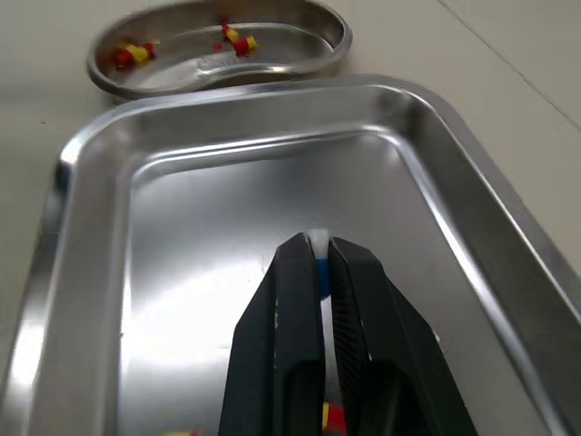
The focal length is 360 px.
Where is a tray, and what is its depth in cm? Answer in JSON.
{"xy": [303, 41], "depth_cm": 29.6}
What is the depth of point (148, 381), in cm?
14.4
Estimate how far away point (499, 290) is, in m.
0.167
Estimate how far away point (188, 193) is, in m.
0.206
